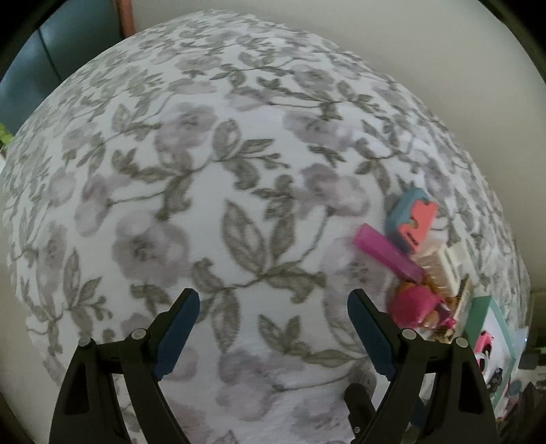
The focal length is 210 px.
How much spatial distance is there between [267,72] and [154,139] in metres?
0.17

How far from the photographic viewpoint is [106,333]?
4.61 inches

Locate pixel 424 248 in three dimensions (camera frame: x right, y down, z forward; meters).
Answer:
(0.158, 0.014, 0.176)

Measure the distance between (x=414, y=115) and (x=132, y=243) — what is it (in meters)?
0.41

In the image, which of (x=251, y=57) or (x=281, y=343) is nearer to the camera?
(x=281, y=343)

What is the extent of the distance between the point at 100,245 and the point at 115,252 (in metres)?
0.02

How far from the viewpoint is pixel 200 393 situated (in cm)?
11.8

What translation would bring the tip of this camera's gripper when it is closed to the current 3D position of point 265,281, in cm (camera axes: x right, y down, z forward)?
(-0.4, -0.1, 1.8)

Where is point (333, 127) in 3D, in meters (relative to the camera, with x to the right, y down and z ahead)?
(0.065, -0.115, 0.198)

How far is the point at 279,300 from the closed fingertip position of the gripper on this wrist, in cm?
2.1

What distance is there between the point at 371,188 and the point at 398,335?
0.15 meters

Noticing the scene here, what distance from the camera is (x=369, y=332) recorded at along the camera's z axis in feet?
0.27

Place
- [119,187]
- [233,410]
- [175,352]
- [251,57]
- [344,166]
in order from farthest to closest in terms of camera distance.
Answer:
1. [251,57]
2. [344,166]
3. [119,187]
4. [233,410]
5. [175,352]

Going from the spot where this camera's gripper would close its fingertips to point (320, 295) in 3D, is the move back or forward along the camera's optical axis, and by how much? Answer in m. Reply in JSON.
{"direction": "forward", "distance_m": 0.021}

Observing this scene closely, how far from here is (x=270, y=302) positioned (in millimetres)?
145

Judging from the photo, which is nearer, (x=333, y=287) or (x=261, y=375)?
(x=261, y=375)

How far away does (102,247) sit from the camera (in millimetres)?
135

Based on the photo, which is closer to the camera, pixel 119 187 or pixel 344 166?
pixel 119 187

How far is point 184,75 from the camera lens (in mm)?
202

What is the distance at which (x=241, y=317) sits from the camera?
5.50 inches

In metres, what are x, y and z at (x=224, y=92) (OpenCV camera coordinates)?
(-0.056, -0.164, 0.197)

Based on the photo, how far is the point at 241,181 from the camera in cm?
16.7

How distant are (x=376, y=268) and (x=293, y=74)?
0.26 meters

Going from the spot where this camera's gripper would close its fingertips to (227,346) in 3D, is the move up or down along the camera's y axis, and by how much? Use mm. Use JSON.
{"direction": "down", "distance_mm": 45}

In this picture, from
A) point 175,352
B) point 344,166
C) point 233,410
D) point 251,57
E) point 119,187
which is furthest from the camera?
point 251,57

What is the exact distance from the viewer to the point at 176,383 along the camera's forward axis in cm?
11.7

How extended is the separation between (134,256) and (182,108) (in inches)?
6.32
